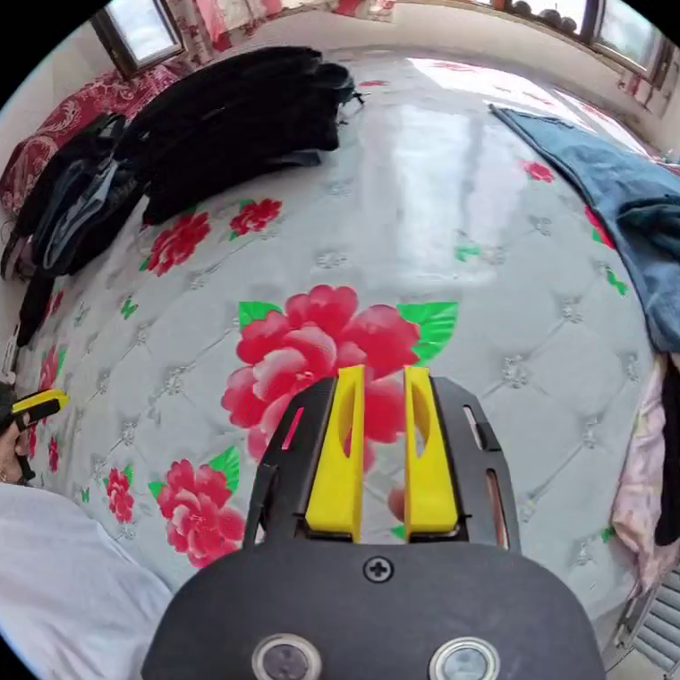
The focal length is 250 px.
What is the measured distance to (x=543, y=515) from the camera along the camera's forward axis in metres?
0.172

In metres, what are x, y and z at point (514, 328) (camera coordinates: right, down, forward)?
(0.207, -0.019, 0.256)

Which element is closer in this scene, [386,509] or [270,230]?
[386,509]

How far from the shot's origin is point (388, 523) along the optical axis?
0.680 feet

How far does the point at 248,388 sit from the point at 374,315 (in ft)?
0.568

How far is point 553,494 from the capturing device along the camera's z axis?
0.178 meters

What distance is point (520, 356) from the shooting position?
0.242 metres

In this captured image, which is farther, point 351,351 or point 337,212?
point 337,212

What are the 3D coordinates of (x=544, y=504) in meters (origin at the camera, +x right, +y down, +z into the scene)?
(0.224, 0.175, 0.177)

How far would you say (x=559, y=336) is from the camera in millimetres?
241

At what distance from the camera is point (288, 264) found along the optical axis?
1.143ft

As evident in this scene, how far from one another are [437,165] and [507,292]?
0.294 m

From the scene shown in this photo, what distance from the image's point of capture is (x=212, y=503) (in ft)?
0.807

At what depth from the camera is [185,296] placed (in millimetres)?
373

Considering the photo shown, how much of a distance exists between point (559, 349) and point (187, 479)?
50.2 centimetres

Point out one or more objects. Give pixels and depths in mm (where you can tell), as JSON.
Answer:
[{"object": "flowered mattress", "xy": [440, 233], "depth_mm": 324}, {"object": "blue denim garment", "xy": [627, 177]}]

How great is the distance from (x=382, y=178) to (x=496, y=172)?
22.3 cm
